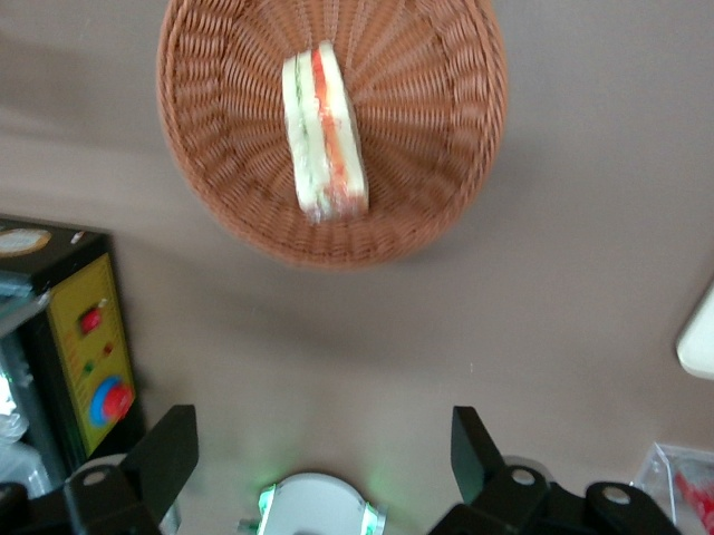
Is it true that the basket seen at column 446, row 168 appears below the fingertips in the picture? No.
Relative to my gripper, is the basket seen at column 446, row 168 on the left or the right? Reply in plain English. To bring the tool in line with the basket seen at column 446, row 168, nudge it right.
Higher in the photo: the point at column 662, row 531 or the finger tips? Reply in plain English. In the photo, the finger tips appear higher than the point at column 662, row 531.
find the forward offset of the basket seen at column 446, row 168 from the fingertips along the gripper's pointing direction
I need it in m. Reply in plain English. The basket seen at column 446, row 168 lies ahead of the gripper tips, along the gripper axis, by 0.265 m.
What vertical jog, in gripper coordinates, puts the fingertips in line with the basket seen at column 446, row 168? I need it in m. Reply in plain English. The TCP, moving up or down in the gripper's frame to center on the basket seen at column 446, row 168, needs to go 0.108 m up.
